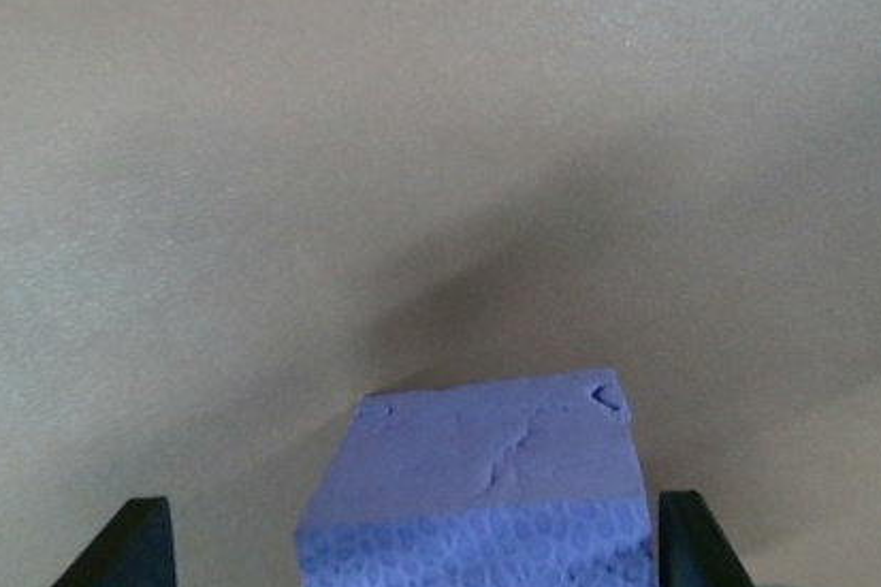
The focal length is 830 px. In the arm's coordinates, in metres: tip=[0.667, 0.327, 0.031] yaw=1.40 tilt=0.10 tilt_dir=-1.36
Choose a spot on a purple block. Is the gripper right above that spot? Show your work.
Purple block: pixel (474, 536)
Going straight down, the gripper lands at: (417, 504)
Offset right in the picture ≈ 0.014 m
Offset up in the picture ≈ 0.011 m, ignoring height (the point only appears below the landing spot because of the viewpoint)
Picture right, in the arm's axes = (cos(yaw), sin(yaw)) = (cos(1.40), sin(1.40)) = (0.170, 0.985)
Picture up, in the arm's axes = (-sin(yaw), cos(yaw)) = (-0.985, 0.170)
Move = offset right · picture right + offset up · picture up = 0.014 · (0.170, 0.985) + 0.011 · (-0.985, 0.170) = (-0.008, 0.016) m
Target = tip + move = (0.667, 0.327) + (-0.008, 0.016) = (0.659, 0.343) m
Length of the move = √((-0.008)² + 0.016²) = 0.018 m
Lined up (within 0.02 m)? 0.018 < 0.02, so yes
